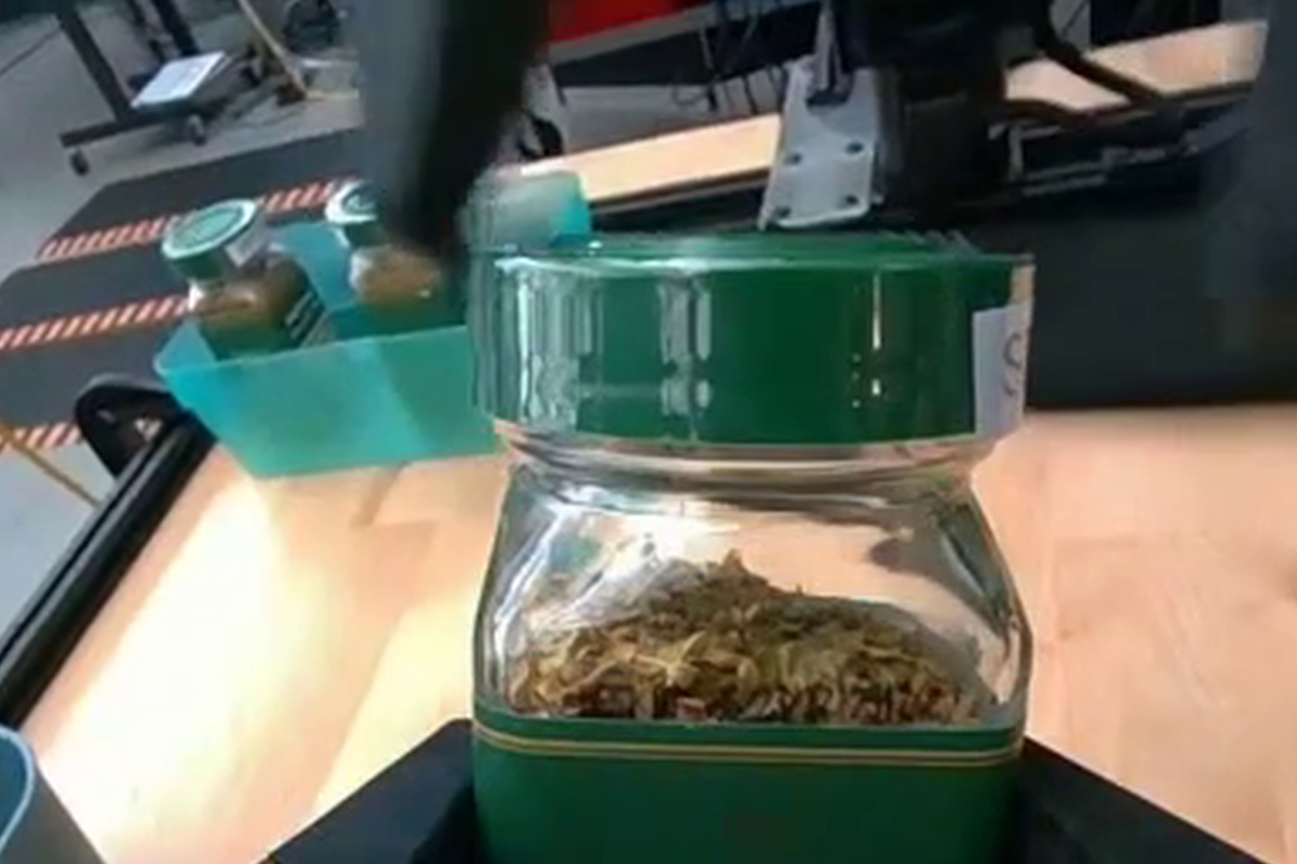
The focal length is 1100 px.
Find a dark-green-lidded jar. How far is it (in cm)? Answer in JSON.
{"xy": [756, 645], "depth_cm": 7.9}
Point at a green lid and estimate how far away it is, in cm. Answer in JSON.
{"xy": [706, 340], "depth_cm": 7.2}
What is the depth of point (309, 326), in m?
0.49
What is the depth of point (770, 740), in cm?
7.9
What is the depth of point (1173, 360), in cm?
38.3
